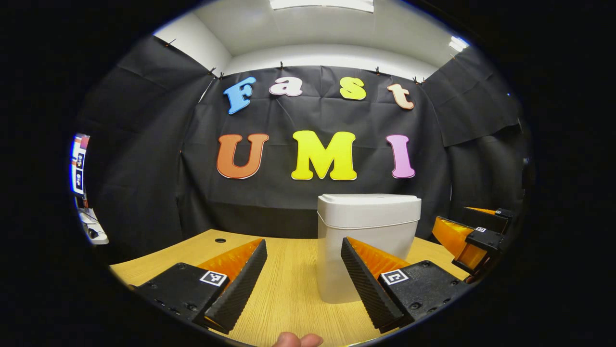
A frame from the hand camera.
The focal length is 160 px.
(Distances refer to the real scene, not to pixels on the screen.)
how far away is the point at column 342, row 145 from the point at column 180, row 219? The 3D distance between the point at column 180, row 219 and the point at column 342, row 145 comes to 1.063 m.
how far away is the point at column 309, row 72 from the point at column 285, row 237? The 3D distance between the point at column 285, row 237 and the point at column 309, row 72 comes to 1.211 m.
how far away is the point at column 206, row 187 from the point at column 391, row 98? The 3D distance between the point at column 391, row 98 and the point at column 206, row 187 comes to 1.360 m.
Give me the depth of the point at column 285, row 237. The point at column 285, row 237 is at a depth of 0.724 m.
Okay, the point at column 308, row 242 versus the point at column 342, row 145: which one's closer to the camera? Of the point at column 342, row 145 and the point at column 308, row 242, the one nearer the lens is the point at column 308, row 242.
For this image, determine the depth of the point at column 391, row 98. Seen from the camera, the point at column 391, row 98 lies at a depth of 0.831 m.
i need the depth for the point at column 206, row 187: The camera is separated from the point at column 206, row 187 by 0.731 m.
